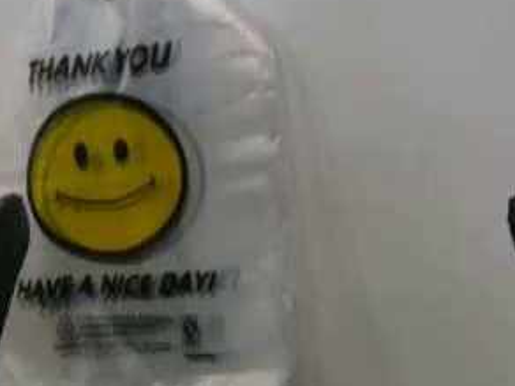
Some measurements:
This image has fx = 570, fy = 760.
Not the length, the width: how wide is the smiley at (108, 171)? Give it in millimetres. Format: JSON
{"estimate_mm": 158}
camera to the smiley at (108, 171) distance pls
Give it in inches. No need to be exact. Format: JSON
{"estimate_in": 21}
